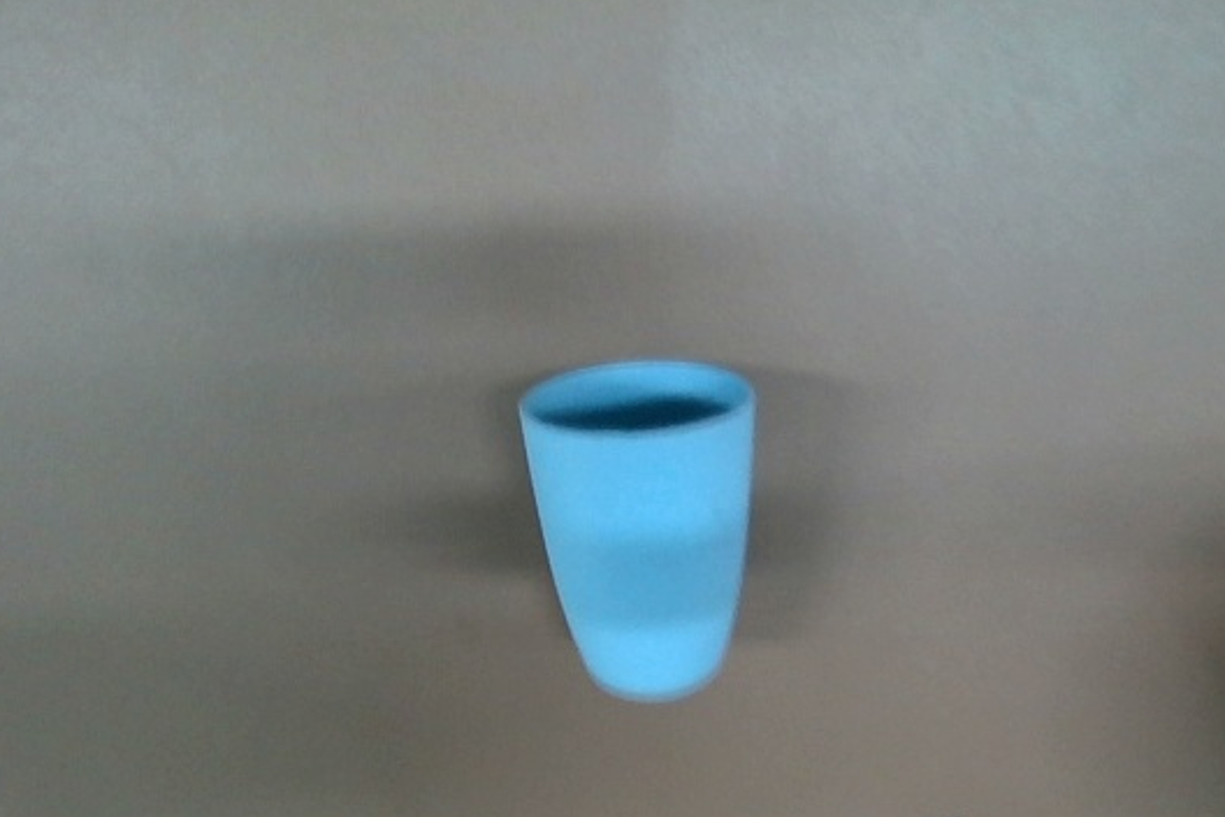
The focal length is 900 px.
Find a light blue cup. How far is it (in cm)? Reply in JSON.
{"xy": [636, 444], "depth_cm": 27.7}
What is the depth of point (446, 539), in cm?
35.6
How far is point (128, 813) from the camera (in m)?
0.42
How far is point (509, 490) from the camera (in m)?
0.35
